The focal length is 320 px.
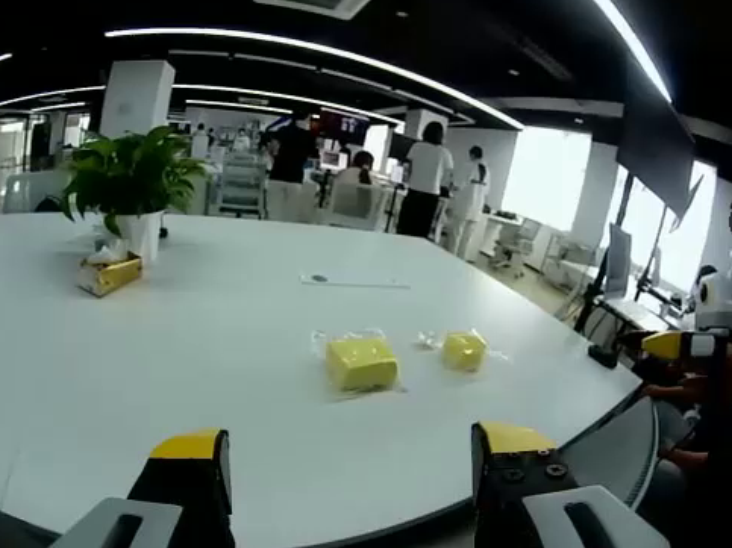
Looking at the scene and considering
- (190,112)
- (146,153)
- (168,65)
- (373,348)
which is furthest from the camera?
(190,112)

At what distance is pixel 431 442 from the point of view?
363 millimetres

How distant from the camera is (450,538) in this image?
23.7 centimetres

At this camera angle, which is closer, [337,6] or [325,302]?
[325,302]

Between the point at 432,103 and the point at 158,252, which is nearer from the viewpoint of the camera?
the point at 158,252

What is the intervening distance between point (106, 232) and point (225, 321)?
0.402m

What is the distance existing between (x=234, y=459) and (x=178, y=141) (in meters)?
0.697

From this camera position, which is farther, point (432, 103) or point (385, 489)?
point (432, 103)

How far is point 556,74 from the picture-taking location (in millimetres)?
3023

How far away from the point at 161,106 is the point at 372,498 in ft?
20.492

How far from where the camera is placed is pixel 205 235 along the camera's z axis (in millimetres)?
941

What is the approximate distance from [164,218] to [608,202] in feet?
17.713

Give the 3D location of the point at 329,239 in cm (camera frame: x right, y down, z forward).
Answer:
(-13.4, -12.6, 117.6)

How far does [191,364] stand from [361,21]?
4.178 meters

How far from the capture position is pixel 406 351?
1.842ft

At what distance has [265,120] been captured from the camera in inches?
218.96

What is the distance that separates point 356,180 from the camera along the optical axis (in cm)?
279.3

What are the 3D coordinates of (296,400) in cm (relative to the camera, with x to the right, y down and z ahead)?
(-9.0, 16.5, 38.8)

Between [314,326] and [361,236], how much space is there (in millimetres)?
791

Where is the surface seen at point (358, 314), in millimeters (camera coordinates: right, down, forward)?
(-16, 83, 662)

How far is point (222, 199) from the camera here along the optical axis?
3.166 m

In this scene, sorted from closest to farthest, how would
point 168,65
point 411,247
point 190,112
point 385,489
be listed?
point 385,489 → point 411,247 → point 168,65 → point 190,112

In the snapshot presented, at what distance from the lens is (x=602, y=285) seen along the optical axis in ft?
3.154
